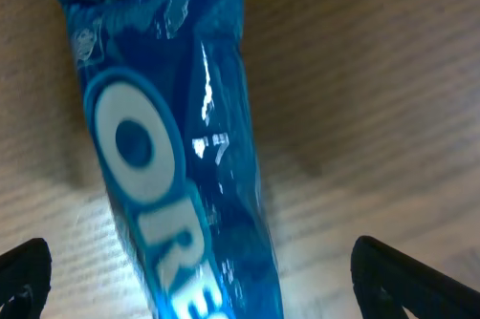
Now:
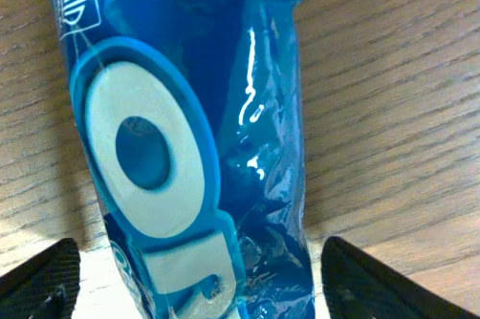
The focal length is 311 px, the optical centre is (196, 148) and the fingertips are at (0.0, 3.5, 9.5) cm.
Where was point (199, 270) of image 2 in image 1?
[175, 227]
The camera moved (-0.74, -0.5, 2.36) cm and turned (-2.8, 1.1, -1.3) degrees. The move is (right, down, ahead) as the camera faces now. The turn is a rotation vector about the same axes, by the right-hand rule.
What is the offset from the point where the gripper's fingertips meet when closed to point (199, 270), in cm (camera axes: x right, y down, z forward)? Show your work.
Same point in image 1: (175, 227)
Lens distortion: small
With the camera's turn undone = (175, 227) rotated by (2.8, -1.1, 1.3) degrees = (168, 211)
Parallax in y = 211 - 270 = -59 px
Pixels from centre = 211 - 148 = 63 px
Depth = (focal length * move down - pixels from centre * move ahead) / parallax = (311 * (-0.5) - 63 * 2.36) / (-59) = (-155.5 - 148.68) / (-59) = -304.18 / (-59) = 5.2 cm
Right of the camera = (x - centre x) * depth / focal length = (199 - 196) * 5.2 / 311 = 0.1 cm
Down from the camera = (y - centre y) * depth / focal length = (270 - 148) * 5.2 / 311 = 2.0 cm
From the fingertips = (right, down, depth) - fingertips = (0.1, 2.0, 5.2) - (0.0, 3.5, 9.5) = (0.1, -1.5, -4.3) cm
Between the fingers? no
